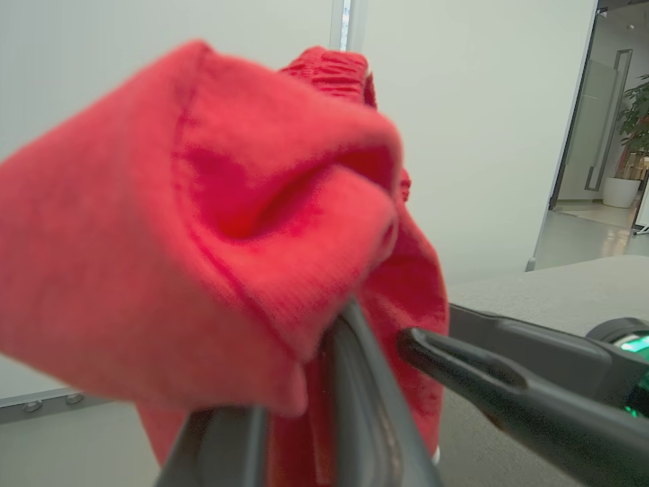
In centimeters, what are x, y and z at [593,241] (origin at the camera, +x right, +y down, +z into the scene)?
(224.7, -1.6, 295.8)

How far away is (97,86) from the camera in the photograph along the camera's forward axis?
53.7cm

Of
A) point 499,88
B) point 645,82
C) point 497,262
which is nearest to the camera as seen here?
point 499,88

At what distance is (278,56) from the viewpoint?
690mm

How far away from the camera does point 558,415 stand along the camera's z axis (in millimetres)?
77

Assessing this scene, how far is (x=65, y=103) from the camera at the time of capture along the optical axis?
1.710ft

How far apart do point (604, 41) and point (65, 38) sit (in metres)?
5.28

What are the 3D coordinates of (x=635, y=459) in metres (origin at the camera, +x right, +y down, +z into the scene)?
(0.062, 0.043, 0.070)

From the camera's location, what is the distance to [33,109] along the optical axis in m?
0.50

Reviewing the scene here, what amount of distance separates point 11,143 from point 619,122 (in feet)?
19.35

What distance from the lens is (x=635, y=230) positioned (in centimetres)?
342.0

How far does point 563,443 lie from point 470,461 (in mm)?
517

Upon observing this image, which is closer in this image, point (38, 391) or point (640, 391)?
point (640, 391)

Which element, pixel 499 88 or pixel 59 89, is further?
pixel 499 88

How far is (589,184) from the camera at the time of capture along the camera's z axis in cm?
448.7

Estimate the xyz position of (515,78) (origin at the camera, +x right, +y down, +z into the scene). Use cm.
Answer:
(59.6, -51.6, 106.9)

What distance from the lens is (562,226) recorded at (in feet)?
11.30

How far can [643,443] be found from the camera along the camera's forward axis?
0.234ft

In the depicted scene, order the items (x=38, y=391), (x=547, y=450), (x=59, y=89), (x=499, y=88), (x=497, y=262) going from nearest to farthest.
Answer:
(x=547, y=450)
(x=59, y=89)
(x=38, y=391)
(x=499, y=88)
(x=497, y=262)

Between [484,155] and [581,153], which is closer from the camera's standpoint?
[484,155]

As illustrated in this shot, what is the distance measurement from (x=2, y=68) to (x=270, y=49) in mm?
481

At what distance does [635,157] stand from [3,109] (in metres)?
5.82

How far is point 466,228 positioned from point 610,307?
52.3 centimetres
